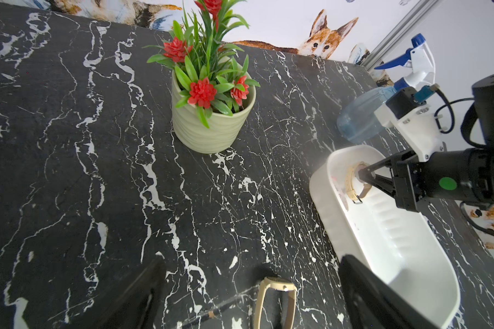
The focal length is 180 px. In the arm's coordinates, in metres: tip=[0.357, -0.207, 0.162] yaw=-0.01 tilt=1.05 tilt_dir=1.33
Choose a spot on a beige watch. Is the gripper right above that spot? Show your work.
Beige watch: pixel (349, 184)
Where the gripper would land: (205, 271)
Gap right in the picture ~ 0.246 m
Gap up in the picture ~ 0.133 m
Picture right, in the arm's axes = (cos(yaw), sin(yaw)) = (cos(-0.01), sin(-0.01)) = (1.000, -0.010)
Picture up, in the arm's axes = (-sin(yaw), cos(yaw)) = (0.010, 1.000)
Move = gap right * picture right + gap up * picture up = 0.246 * (1.000, -0.010) + 0.133 * (0.010, 1.000) = (0.247, 0.131) m
Target = tip + move = (0.357, -0.207) + (0.247, 0.131) = (0.604, -0.076) m
Distance to move = sqrt(0.247**2 + 0.131**2) = 0.280 m
Lined up (within 0.02 m)? 0.280 >= 0.02, so no
